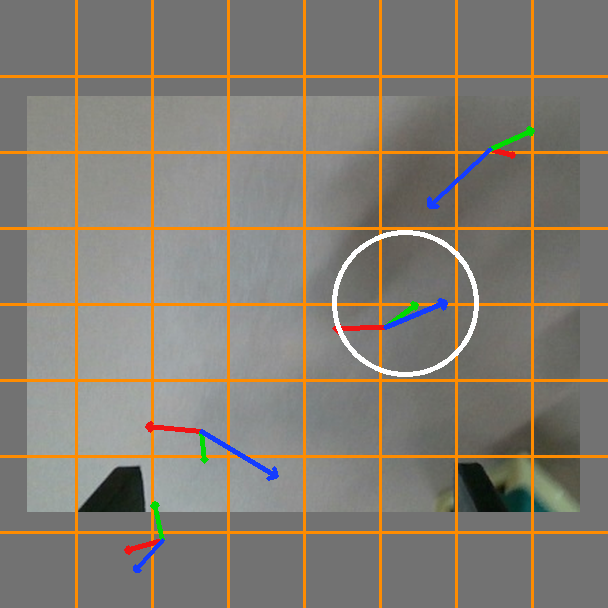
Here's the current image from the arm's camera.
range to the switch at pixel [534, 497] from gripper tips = 82 mm.
